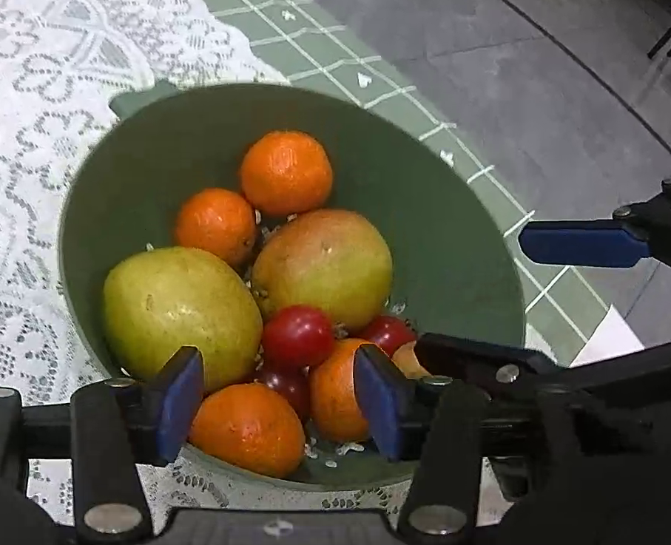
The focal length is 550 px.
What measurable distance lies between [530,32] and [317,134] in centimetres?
182.1

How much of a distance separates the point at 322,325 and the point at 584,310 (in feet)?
0.79

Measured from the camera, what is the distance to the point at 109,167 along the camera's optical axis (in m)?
0.21

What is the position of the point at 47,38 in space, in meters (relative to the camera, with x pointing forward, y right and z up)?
(0.348, -0.215, 0.175)

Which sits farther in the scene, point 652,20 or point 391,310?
point 652,20

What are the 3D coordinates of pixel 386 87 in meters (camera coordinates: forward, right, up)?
(0.447, 0.045, 0.155)

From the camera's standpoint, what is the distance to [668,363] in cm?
12.1

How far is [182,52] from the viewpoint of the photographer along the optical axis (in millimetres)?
386

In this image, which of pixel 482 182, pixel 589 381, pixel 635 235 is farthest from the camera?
pixel 482 182

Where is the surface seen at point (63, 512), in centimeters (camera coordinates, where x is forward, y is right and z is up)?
(19.6, -11.1, -10.4)

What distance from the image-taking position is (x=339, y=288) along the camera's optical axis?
0.814 feet

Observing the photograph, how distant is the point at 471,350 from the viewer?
6.81 inches

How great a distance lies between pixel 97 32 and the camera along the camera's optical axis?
367 millimetres

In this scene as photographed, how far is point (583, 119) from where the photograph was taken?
1.51 meters

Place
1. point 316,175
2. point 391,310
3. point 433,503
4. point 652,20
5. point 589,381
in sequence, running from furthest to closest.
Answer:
point 652,20, point 391,310, point 316,175, point 589,381, point 433,503

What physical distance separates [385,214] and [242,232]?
0.08 meters

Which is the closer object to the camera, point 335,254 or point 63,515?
point 63,515

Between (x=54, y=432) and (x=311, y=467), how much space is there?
0.532 ft

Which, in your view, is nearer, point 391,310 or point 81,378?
point 81,378

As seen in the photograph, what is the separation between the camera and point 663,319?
3.547 ft

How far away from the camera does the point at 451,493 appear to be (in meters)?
0.07

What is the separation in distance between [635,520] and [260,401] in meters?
0.16

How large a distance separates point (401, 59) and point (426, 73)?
0.239 feet
